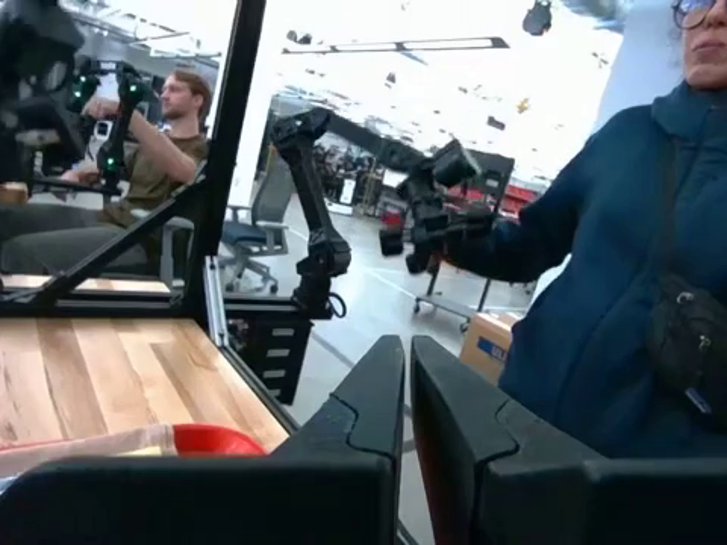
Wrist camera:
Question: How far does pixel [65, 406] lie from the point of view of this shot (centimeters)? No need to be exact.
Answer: 52 centimeters

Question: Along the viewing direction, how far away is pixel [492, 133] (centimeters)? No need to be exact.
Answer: 435 centimeters

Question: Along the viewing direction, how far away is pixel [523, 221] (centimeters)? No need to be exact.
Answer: 79 centimeters

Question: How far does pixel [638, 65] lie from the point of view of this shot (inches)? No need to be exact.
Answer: 138 inches

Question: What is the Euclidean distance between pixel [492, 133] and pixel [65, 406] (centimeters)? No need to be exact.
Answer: 432 centimeters

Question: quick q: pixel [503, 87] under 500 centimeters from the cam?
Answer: Yes

